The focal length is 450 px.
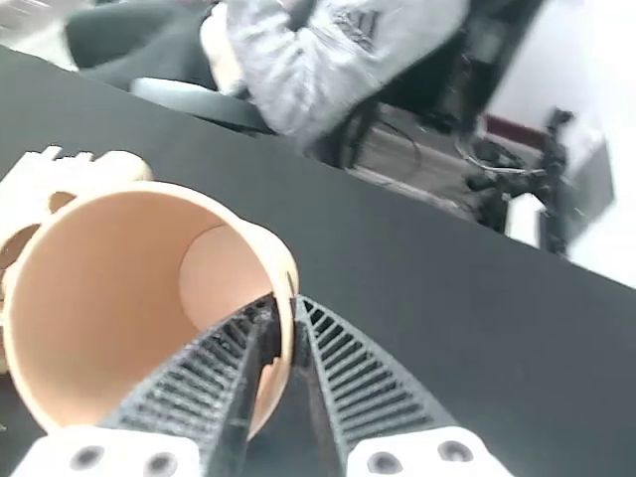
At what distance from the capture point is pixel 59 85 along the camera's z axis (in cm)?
60.5

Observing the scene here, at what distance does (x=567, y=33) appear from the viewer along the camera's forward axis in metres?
1.554

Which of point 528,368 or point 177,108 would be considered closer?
point 528,368

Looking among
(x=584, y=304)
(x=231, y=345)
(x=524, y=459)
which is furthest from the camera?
(x=584, y=304)

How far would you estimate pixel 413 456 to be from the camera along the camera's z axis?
76 millimetres

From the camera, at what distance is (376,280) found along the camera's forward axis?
47.7cm

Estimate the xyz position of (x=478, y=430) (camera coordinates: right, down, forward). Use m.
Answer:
(0.145, 0.174, 0.397)

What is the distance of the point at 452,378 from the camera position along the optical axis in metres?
0.423

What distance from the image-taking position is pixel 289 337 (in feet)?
0.403

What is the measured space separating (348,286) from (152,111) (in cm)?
35.2

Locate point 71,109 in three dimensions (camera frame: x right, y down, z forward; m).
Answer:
(-0.309, -0.157, 0.580)

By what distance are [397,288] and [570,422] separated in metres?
0.196

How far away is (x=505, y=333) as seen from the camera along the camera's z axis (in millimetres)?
458

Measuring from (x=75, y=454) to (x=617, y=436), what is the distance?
0.484 metres

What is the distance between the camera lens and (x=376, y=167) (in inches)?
60.79

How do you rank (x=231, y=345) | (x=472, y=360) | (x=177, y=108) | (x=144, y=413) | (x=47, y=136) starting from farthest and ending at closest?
(x=177, y=108)
(x=47, y=136)
(x=472, y=360)
(x=231, y=345)
(x=144, y=413)

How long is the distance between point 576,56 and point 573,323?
1456mm

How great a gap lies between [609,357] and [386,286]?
0.233 meters

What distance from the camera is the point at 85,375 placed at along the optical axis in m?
0.154

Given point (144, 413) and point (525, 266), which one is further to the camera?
point (525, 266)

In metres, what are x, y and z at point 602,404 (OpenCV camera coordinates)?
(0.273, 0.163, 0.425)

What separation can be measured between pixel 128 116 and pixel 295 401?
417 mm

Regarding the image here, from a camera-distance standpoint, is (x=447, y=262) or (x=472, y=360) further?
(x=447, y=262)
